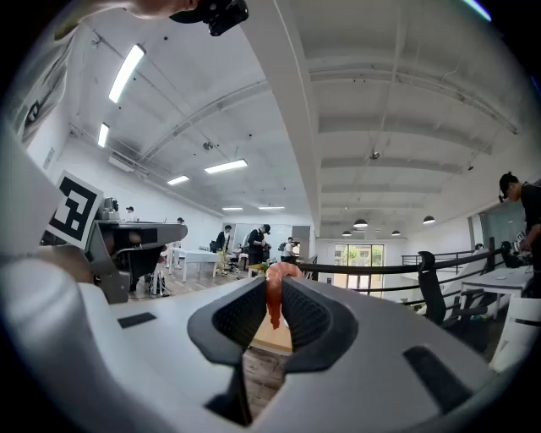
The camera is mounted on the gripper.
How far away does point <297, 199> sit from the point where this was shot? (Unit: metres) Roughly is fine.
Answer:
6.6
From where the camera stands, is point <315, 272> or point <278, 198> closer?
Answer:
point <315, 272>
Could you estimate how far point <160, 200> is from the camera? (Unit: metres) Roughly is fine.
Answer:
4.6
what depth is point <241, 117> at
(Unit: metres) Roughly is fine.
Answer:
2.4
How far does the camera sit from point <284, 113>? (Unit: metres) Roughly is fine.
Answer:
0.9
